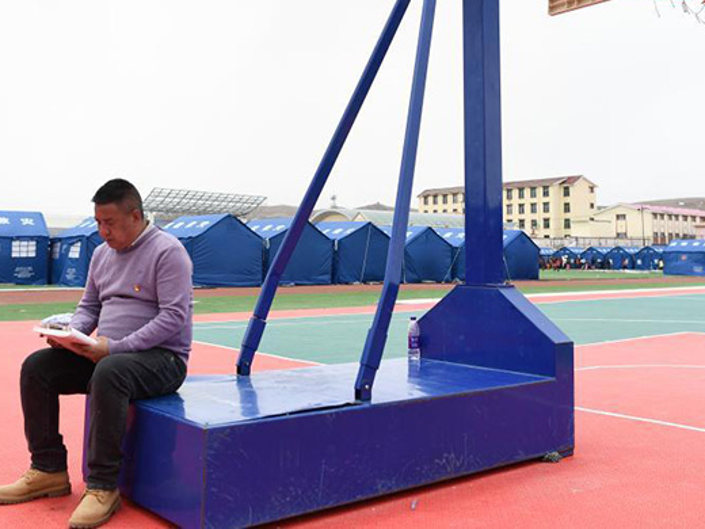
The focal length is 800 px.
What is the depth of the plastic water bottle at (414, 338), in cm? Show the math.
Opposite edges: (414, 315), (413, 361)
Physical size ≈ 31.3 cm
Size in pixels = √((414 − 413)² + (361 − 315)²) = 46 px
Distance = focal length × physical size / size in pixels = 800 × 31.3 / 46 = 544.3 cm
